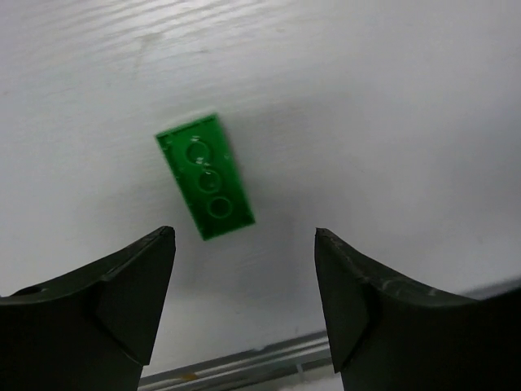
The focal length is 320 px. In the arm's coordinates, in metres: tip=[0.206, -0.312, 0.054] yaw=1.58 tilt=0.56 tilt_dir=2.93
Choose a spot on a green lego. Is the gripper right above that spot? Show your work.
Green lego: at (205, 187)
Going straight down, the gripper lands at: (237, 208)
Offset right in the image ≈ -0.017 m
Offset up in the image ≈ 0.013 m
Image right, in the arm's axes = (cos(yaw), sin(yaw)) = (cos(1.58), sin(1.58)) = (-0.009, 1.000)
Image up, in the arm's axes = (-sin(yaw), cos(yaw)) = (-1.000, -0.009)
Move = offset right × image right + offset up × image up = -0.017 × (-0.009, 1.000) + 0.013 × (-1.000, -0.009) = (-0.013, -0.017) m
Goal = tip + move = (0.206, -0.312) + (-0.013, -0.017) = (0.193, -0.329) m
Distance to move = √((-0.013)² + (-0.017)²) = 0.021 m
Lined up (within 0.02 m)? 0.021 ≥ 0.02, so no
